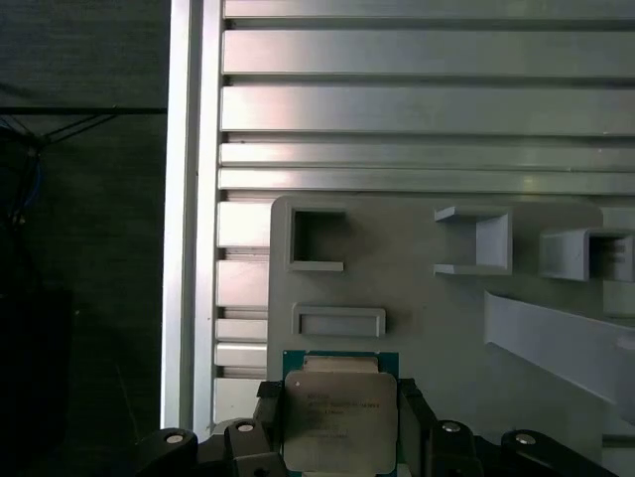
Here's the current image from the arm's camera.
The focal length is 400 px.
What's the range from the camera to the small shallow rectangular pocket @ column 338, row 321? Report lengths in m.

0.249 meters.

What's the range from the camera to the gray tray @ column 437, row 323? Report lengths in m.

0.255 meters.

What's the range from the camera to the spot at pixel column 114, row 79? Report lengths in m.

1.162 meters.

What's the range from the camera to the spot at pixel column 285, row 124? Report lengths in m.

0.270 meters.

What's the range from the camera to the spot at pixel column 418, row 305? Report lengths in m.

0.256 meters.

What's the range from the camera to the spot at pixel column 166, row 81? Report lengths in m.

1.152 meters.

